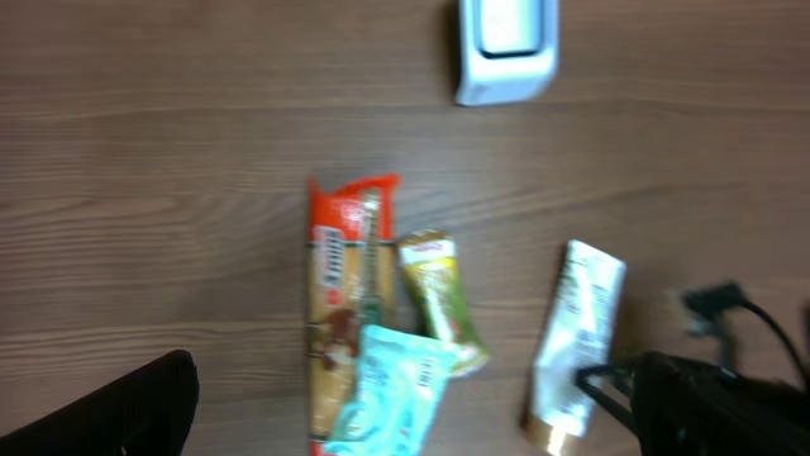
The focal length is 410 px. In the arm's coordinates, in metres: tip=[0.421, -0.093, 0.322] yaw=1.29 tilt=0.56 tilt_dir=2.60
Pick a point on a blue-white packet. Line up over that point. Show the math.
Blue-white packet: pixel (406, 361)
Where the gripper would land: (355, 290)
Error right in the image ≈ 0.044 m
Error up in the image ≈ -0.060 m
Image right, in the arm's axes = (cos(yaw), sin(yaw)) = (cos(1.29), sin(1.29)) = (0.277, 0.961)
Image up, in the arm's axes = (-sin(yaw), cos(yaw)) = (-0.961, 0.277)
Move = error right × image right + error up × image up = 0.044 × (0.277, 0.961) + (-0.060) × (-0.961, 0.277) = (0.070, 0.026) m
New position = tip + move = (0.421, -0.093) + (0.070, 0.026) = (0.491, -0.067) m
Length of the move = √(0.070² + 0.026²) = 0.075 m
Lined up before moving (within 0.02 m)? 0.075 ≥ 0.02, so no
